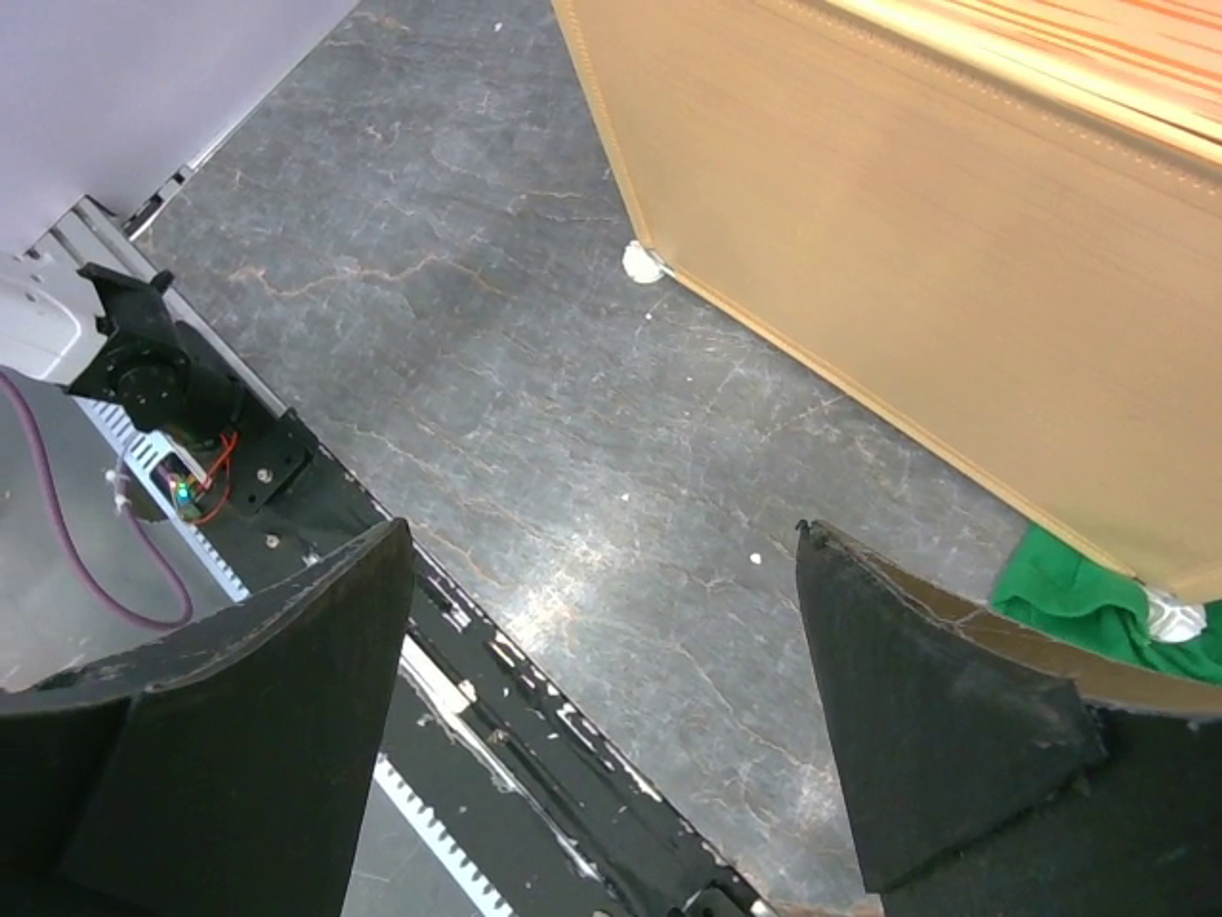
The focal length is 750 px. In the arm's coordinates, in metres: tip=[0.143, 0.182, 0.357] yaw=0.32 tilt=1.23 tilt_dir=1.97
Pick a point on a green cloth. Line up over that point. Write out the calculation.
Green cloth: pixel (1054, 591)
Going straight down, the gripper lands at: (726, 663)
Gap right in the image: about 0.192 m
Gap up in the image: about 0.035 m
Image right, in the arm's axes = (cos(yaw), sin(yaw)) = (cos(0.32), sin(0.32)) = (0.949, 0.315)
Image up, in the arm's axes = (-sin(yaw), cos(yaw)) = (-0.315, 0.949)
Move = gap right * image right + gap up * image up = 0.192 * (0.949, 0.315) + 0.035 * (-0.315, 0.949) = (0.171, 0.094) m
Goal = tip + move = (0.143, 0.182) + (0.171, 0.094) = (0.314, 0.276) m
Distance to move = sqrt(0.171^2 + 0.094^2) = 0.195 m
Lined up before the move (within 0.02 m)? 0.195 >= 0.02, so no
